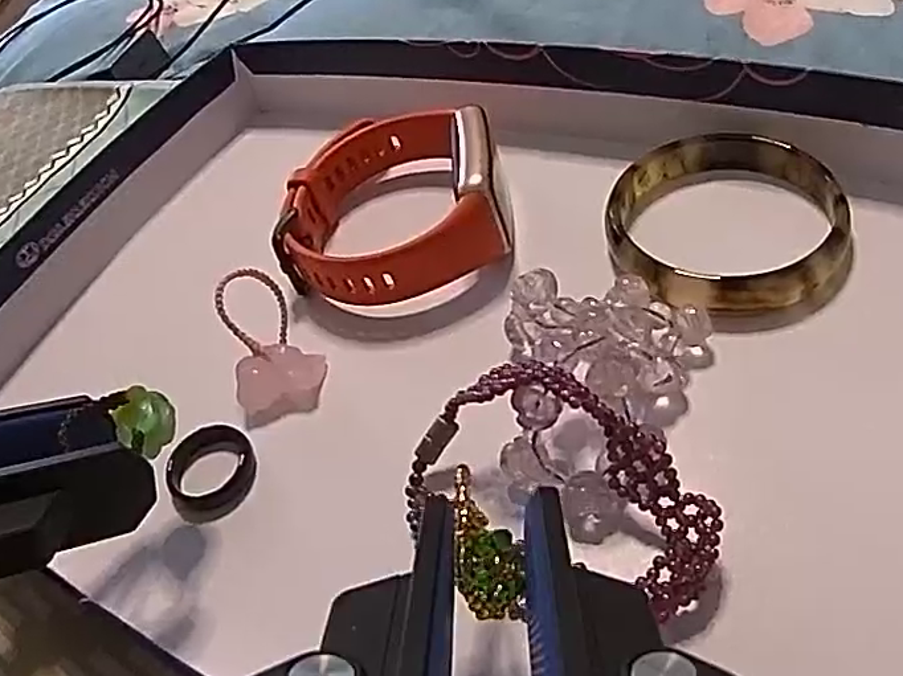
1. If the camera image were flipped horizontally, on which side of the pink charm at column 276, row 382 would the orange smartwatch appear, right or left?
left
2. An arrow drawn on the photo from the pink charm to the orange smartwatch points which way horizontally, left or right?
right
